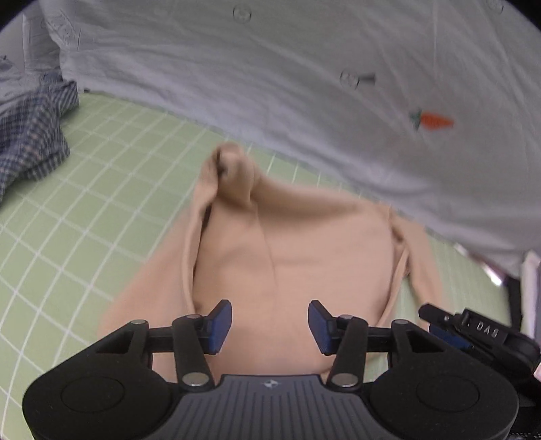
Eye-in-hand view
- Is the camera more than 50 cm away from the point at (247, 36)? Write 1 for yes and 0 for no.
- 0
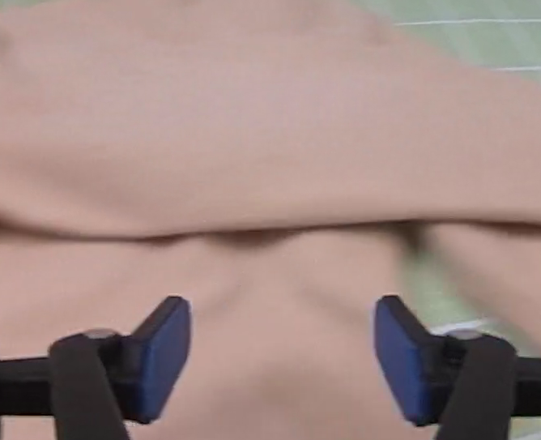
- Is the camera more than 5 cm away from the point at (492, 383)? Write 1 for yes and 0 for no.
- 1
